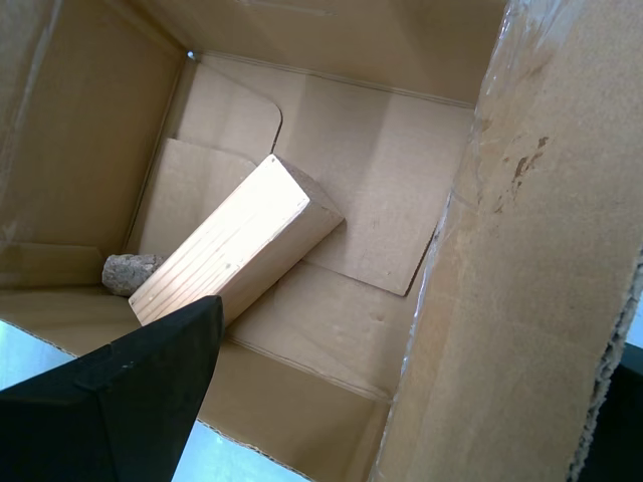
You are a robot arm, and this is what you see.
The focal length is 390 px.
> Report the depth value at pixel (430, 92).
That's 241 millimetres.
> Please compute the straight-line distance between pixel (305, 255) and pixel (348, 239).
Straight line: 30 millimetres.
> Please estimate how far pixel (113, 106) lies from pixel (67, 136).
The distance is about 36 millimetres.
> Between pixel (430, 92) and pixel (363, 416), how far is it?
About 196 millimetres, straight-line.
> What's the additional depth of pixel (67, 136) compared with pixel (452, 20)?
Pixel (67, 136) sits 63 millimetres further back.
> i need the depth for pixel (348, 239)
Approximately 251 millimetres.
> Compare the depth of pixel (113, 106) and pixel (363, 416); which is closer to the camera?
Pixel (363, 416) is the nearer one.
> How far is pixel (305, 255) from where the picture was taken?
Maybe 258 millimetres.
